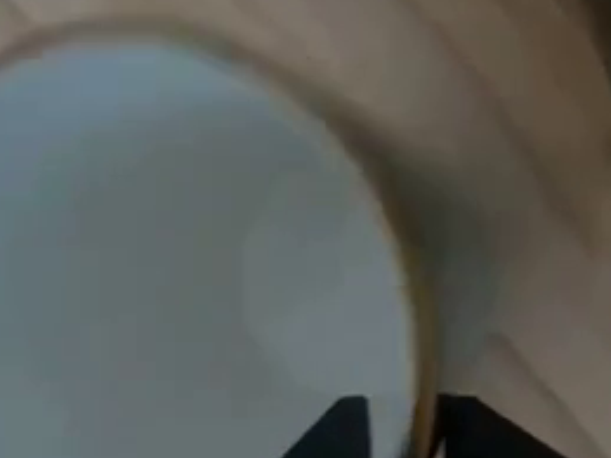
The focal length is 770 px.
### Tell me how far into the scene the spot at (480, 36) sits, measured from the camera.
That's 19.5 cm.

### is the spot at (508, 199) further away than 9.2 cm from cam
Yep.

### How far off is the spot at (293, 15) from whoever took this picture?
Roughly 21.6 cm.

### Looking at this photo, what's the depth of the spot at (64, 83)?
It's roughly 11.1 cm from the lens.

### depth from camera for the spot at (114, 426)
That's 12.5 cm.

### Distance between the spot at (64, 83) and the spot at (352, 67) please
My estimate is 11.1 cm.

